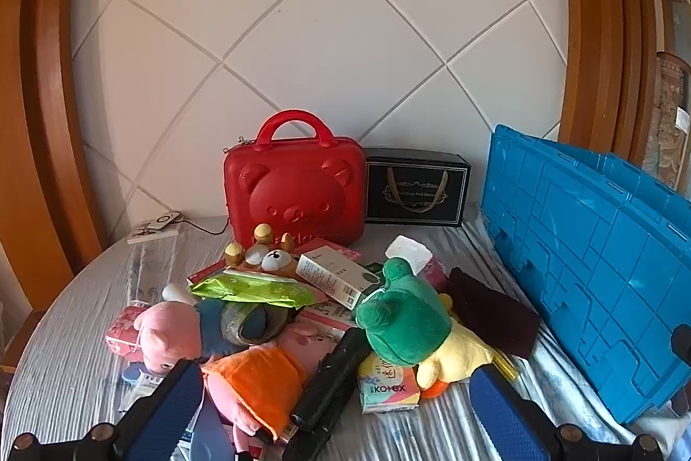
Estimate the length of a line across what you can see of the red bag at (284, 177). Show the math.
Real size ~ 27.8 cm
Endpoints: (224, 179), (365, 175)
Size in pixels = sqrt((365 - 224)**2 + (179 - 175)**2) = 141 px
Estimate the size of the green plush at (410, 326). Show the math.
Real size ~ 10.1 cm
Endpoints: (376, 292), (434, 350)
Size in pixels = sqrt((434 - 376)**2 + (350 - 292)**2) = 82 px
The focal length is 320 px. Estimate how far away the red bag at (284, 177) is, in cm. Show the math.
Depth = focal length * real size / size in pixels = 320 * 27.8 / 141 = 63.1 cm
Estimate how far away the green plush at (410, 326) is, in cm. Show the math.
Depth = focal length * real size / size in pixels = 320 * 10.1 / 82 = 39.4 cm
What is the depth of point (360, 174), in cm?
60.6
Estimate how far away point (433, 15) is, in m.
0.616
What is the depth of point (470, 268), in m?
0.650
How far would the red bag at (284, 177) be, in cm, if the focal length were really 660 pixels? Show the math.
Depth = focal length * real size / size in pixels = 660 * 27.8 / 141 = 130.1 cm
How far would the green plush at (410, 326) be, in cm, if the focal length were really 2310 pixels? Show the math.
Depth = focal length * real size / size in pixels = 2310 * 10.1 / 82 = 284.5 cm
